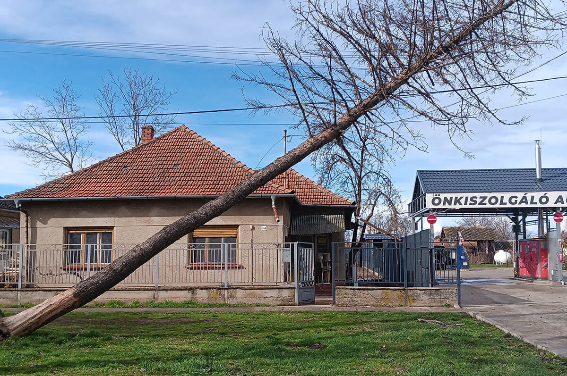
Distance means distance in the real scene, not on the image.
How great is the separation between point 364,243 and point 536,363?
8268mm

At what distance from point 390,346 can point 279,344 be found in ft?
5.66

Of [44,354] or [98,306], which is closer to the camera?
[44,354]

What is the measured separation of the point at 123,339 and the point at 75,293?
113 centimetres

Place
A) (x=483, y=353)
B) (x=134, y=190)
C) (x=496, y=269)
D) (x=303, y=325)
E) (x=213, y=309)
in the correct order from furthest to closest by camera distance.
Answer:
(x=496, y=269)
(x=134, y=190)
(x=213, y=309)
(x=303, y=325)
(x=483, y=353)

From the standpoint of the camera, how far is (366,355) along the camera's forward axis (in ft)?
24.5

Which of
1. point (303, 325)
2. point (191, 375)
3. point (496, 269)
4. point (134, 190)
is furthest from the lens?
point (496, 269)

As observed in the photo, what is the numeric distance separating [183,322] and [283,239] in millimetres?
6334

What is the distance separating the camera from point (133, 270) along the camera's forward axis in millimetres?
9117

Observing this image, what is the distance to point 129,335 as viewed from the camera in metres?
9.43

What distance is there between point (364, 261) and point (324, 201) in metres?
5.19

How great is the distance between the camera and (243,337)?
917 cm

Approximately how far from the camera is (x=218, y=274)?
16.2 meters

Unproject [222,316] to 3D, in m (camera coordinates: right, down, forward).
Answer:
(-1.43, 3.02, 12.34)

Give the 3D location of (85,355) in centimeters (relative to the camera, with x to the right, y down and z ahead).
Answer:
(-284, 241, 758)

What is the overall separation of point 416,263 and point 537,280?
13.3 metres

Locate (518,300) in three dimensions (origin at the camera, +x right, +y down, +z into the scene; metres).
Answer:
(7.26, 3.47, 16.28)

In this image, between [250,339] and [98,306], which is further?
[98,306]

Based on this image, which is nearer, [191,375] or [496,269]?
[191,375]

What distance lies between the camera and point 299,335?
9250 mm

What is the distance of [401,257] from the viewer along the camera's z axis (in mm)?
14602

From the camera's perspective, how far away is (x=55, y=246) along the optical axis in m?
16.8

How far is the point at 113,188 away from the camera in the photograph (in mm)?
17562
